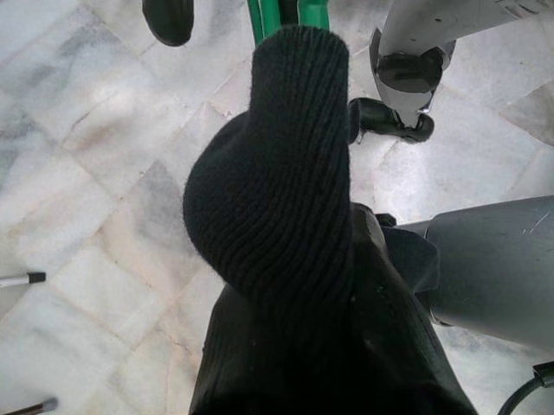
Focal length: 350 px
range to the black garment seen at <286, 226> - 59 millimeters
point <196, 309> to point <101, 252> straight line - 260 millimeters
sensor-to-point <132, 283> distance - 804 millimeters
point <101, 252> camera depth - 809 millimeters
closest between point <493, 256> and point <86, 226> - point <493, 256>
point <132, 283> to the black garment seen at <286, 226> straight line - 837 millimeters
